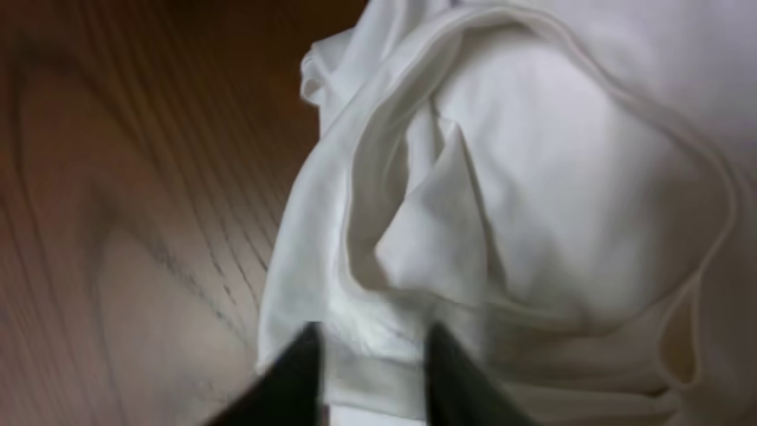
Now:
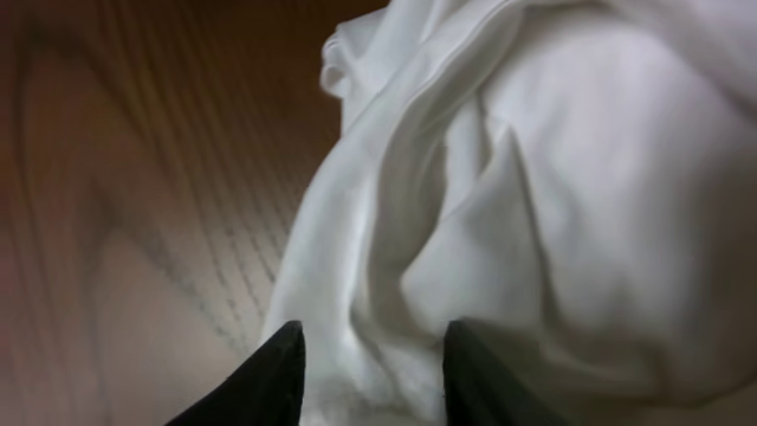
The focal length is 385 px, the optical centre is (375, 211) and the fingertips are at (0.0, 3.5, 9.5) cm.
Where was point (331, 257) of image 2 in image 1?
[317, 236]
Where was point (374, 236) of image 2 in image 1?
[350, 219]
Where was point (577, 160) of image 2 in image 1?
[511, 149]
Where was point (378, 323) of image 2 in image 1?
[358, 288]
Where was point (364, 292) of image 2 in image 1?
[345, 262]
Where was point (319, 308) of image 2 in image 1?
[309, 280]
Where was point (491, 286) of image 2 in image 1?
[446, 252]
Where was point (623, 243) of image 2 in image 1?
[550, 213]
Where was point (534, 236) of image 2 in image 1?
[480, 211]
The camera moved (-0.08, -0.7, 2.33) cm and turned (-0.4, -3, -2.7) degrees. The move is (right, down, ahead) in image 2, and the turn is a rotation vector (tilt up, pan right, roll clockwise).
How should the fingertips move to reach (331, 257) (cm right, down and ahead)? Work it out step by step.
In image 1: (317, 236)
Lens distortion: small
With the camera's turn undone = (317, 236) rotated by (0.4, 3, 2.7) degrees = (336, 231)
Shift in y = 231 − 257 = -26 px
Pixels from centre = 231 − 211 = 20 px
Depth = (focal length × move down − pixels from centre × move ahead) / shift = (385 × (-0.7) − 20 × 2.33) / (-26) = (-269.5 − 46.6) / (-26) = -316.1 / (-26) = 12.2 cm
Right of the camera = (x − centre x) × depth / focal length = (331 − 375) × 12.2 / 385 = -1.4 cm
Down from the camera = (y − centre y) × depth / focal length = (257 − 211) × 12.2 / 385 = 1.5 cm
From the fingertips = (right, down, depth) − fingertips = (-1.4, 1.5, 12.2) − (0.0, 3.5, 9.5) = (-1.4, -2.0, 2.7) cm
Would closing now pinch that exact spot? no
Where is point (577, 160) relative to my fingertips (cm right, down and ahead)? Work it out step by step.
In image 1: (511, 149)
Lens distortion: small
With the camera's turn undone = (511, 149) rotated by (0.4, 3, 2.7) degrees = (537, 152)
Shift in x = 537 − 577 = -40 px
Pixels from centre = 537 − 375 = 162 px
Depth = (focal length × move right − pixels from centre × move ahead) / shift = (385 × (-0.08) − 162 × 2.33) / (-40) = (-30.8 − 377.46) / (-40) = -408.26 / (-40) = 10.2 cm
Right of the camera = (x − centre x) × depth / focal length = (577 − 375) × 10.2 / 385 = 5.4 cm
Down from the camera = (y − centre y) × depth / focal length = (160 − 211) × 10.2 / 385 = -1.4 cm
From the fingertips = (right, down, depth) − fingertips = (5.4, -1.4, 10.2) − (0.0, 3.5, 9.5) = (5.4, -4.9, 0.7) cm
Would closing now pinch that exact spot? no
